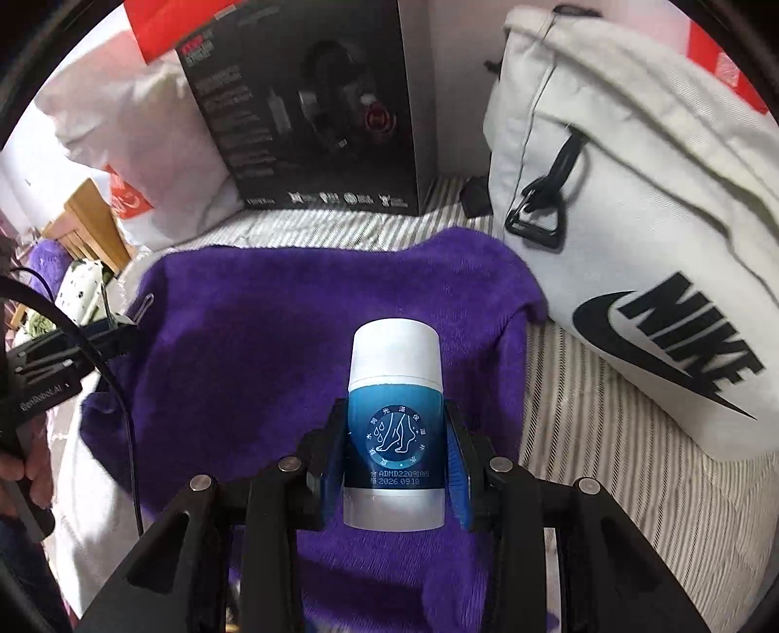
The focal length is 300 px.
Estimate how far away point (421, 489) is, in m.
0.090
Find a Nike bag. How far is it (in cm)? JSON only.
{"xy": [593, 212], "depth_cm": 11.2}
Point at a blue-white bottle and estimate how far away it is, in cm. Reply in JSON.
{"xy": [396, 447], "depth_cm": 9.2}
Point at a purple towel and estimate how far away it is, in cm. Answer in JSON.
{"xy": [239, 361], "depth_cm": 19.8}
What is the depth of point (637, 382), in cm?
14.5
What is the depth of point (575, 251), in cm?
13.2
